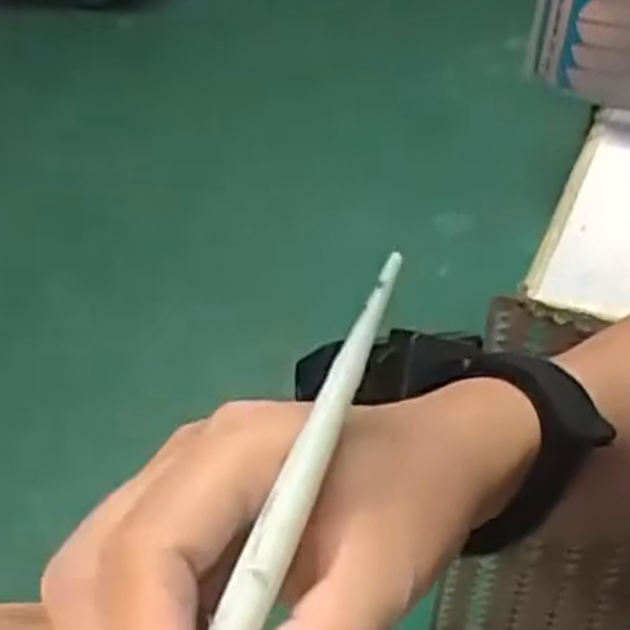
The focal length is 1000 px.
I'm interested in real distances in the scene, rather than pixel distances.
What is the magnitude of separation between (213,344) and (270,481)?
1341mm

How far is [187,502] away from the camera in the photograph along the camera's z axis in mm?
208

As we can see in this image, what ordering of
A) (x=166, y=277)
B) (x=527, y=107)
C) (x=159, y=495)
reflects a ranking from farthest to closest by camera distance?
(x=166, y=277) → (x=527, y=107) → (x=159, y=495)

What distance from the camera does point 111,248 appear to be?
144.9cm

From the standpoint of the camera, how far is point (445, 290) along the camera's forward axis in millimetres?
1506

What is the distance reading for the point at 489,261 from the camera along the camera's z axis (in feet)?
4.897

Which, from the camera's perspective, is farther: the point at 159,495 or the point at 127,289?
the point at 127,289

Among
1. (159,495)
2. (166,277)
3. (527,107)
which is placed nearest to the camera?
(159,495)

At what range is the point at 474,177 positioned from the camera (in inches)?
55.33

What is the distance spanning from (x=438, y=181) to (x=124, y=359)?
0.550 metres

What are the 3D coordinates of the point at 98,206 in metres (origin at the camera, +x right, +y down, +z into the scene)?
(-0.305, -0.153, 1.416)

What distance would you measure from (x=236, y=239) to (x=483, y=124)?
389 millimetres

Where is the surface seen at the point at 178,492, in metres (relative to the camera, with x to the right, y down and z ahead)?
(-0.029, 0.037, 0.210)

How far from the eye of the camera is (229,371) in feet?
5.154

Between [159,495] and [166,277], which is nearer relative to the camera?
[159,495]

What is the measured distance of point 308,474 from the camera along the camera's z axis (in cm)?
22.0

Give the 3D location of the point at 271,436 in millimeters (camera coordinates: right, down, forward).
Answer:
(-10, 27, 225)

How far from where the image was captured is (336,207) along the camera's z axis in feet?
4.712

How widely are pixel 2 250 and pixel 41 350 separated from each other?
0.174 meters

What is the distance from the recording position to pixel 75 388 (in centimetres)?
155.5

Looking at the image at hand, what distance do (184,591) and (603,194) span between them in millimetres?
654

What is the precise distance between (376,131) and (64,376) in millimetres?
603

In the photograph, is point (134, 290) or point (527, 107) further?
point (134, 290)
